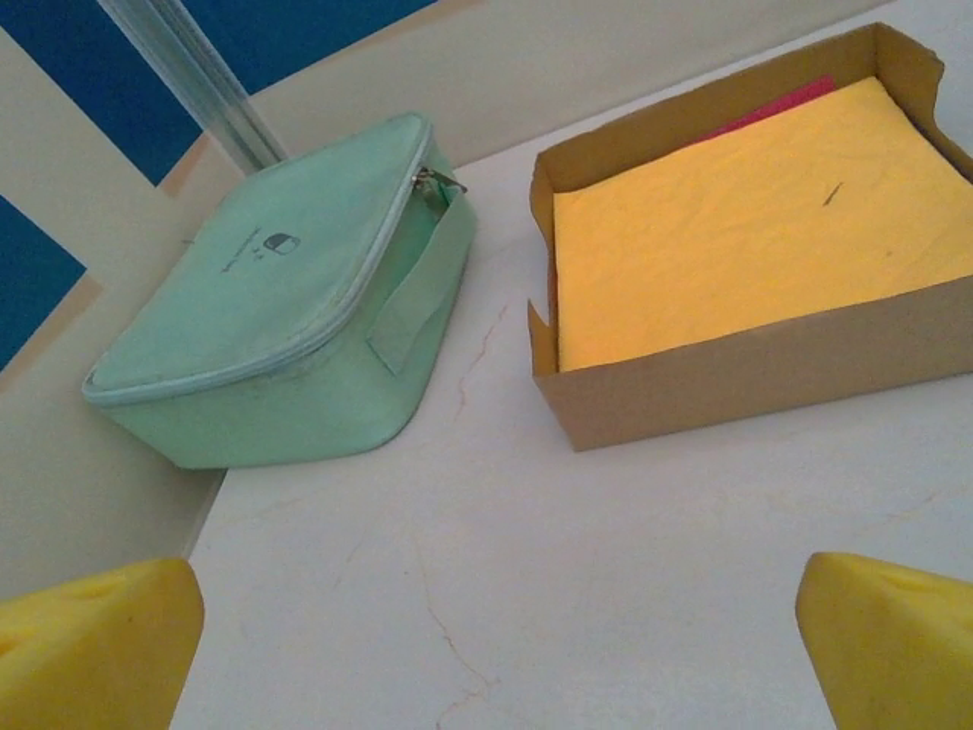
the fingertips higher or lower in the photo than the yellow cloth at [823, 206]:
lower
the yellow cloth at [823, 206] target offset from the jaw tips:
right: 0.170 meters; up: 0.013 meters; forward: 0.243 meters
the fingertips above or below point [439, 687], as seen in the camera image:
above
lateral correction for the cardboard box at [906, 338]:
right: 0.159 meters
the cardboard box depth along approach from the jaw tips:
0.141 meters
